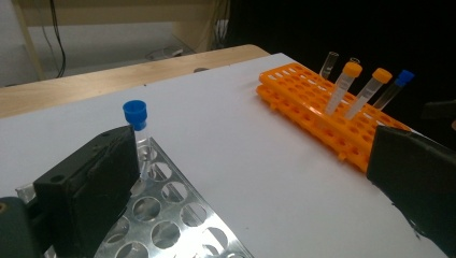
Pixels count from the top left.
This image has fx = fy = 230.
The camera is separated from the orange rack by 39.7 centimeters.
The span of the blue cap near column 134, row 110 from edge to edge is 1.5 centimeters.
The distance from the camera to the orange cap near column 382, row 75 is 30.7 centimeters.
In the real world, the longest dimension of the blue cap near column 134, row 110 is about 2.2 centimeters.
